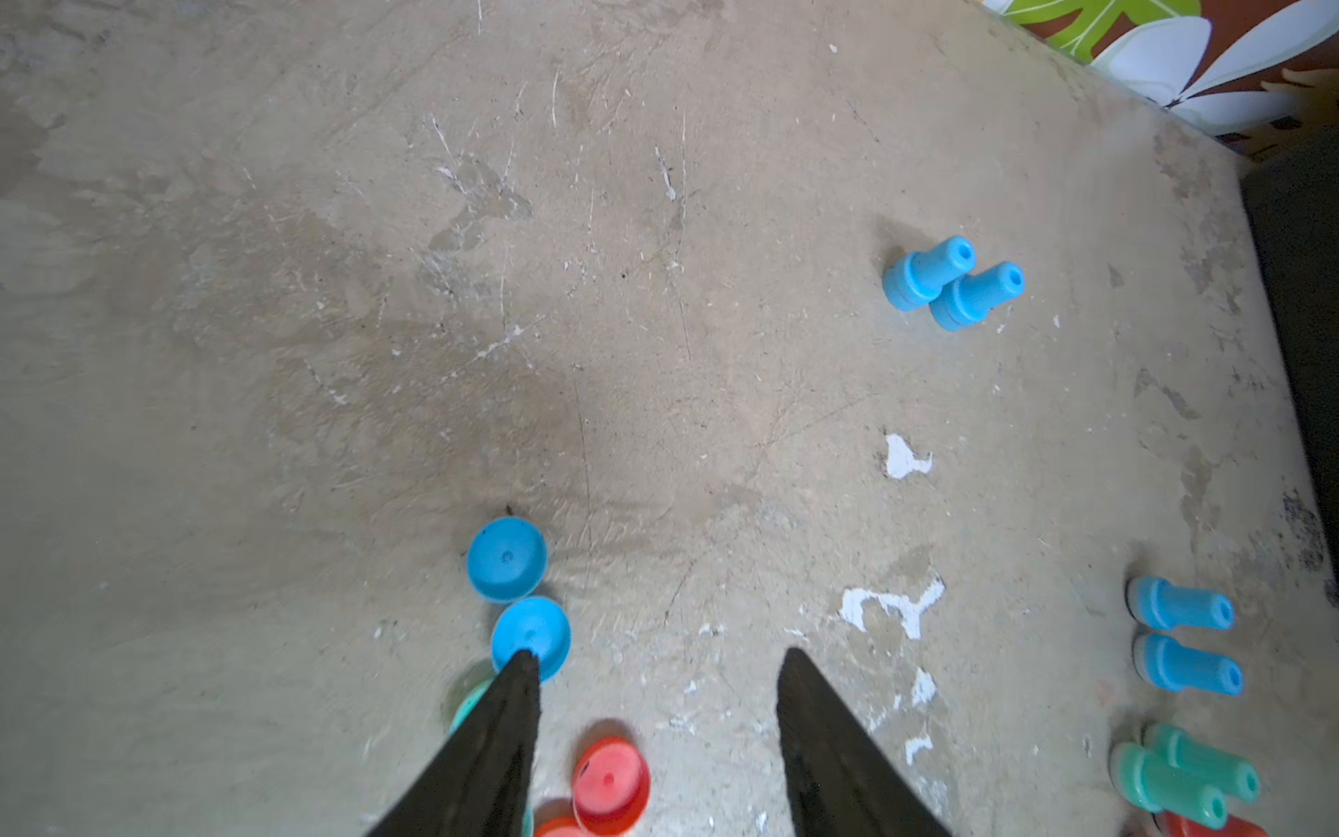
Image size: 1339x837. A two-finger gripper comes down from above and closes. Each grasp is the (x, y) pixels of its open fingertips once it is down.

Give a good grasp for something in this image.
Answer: [[908, 248], [914, 317]]

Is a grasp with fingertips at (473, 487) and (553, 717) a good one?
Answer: Yes

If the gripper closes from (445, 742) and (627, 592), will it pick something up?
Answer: Yes

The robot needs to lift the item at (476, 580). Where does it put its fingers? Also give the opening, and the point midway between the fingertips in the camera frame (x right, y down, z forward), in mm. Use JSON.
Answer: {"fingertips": [[446, 628], [584, 568]], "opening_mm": 48, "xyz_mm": [-50, 60, 163]}

